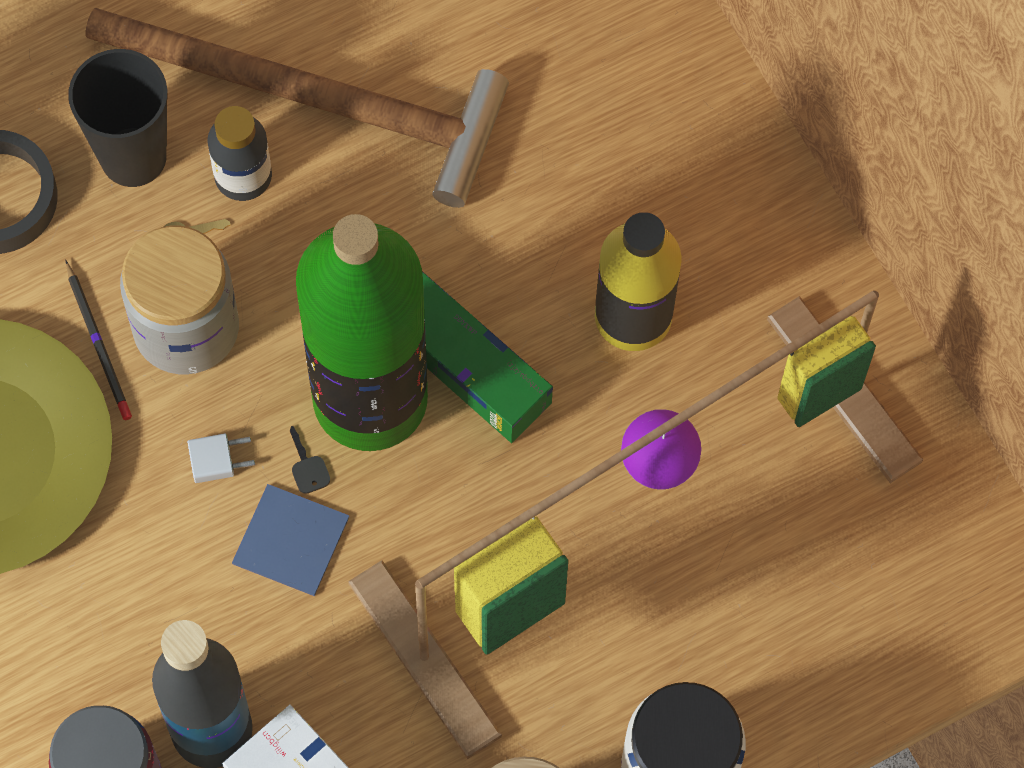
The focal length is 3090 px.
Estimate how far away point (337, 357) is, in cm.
216.3
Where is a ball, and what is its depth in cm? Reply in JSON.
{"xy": [662, 453], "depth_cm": 215.9}
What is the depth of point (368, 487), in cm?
232.8
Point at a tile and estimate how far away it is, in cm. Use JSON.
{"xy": [290, 540], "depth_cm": 230.8}
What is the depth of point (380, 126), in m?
2.42
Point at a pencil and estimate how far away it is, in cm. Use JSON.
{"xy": [98, 344], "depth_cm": 235.9}
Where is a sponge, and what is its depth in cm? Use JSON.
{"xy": [511, 585], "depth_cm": 211.5}
